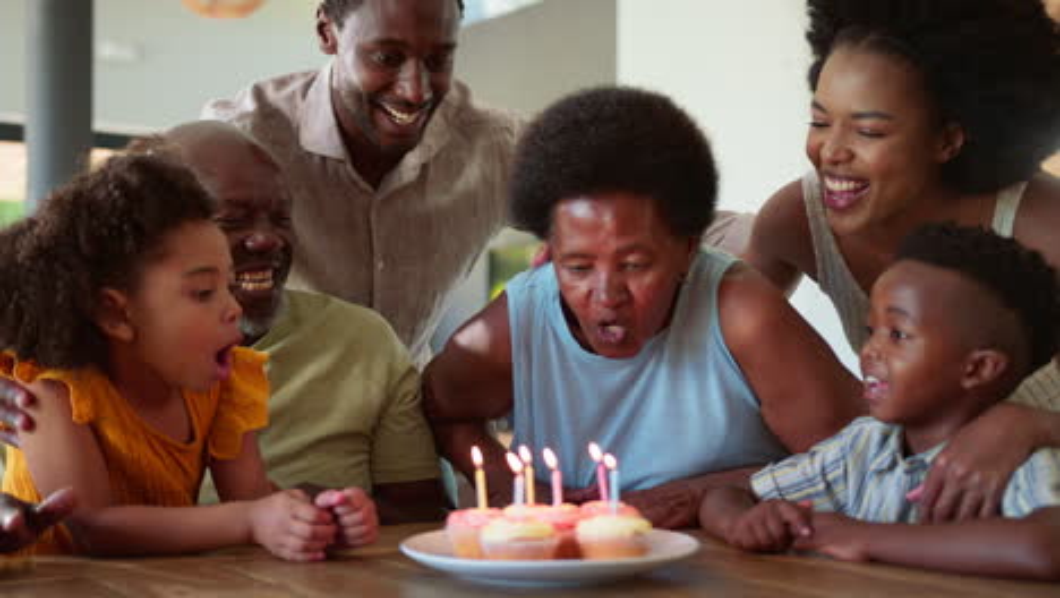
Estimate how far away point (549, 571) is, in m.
1.351
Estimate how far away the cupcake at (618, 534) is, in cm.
139.3
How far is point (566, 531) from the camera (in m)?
1.444
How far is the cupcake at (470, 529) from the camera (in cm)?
144.6
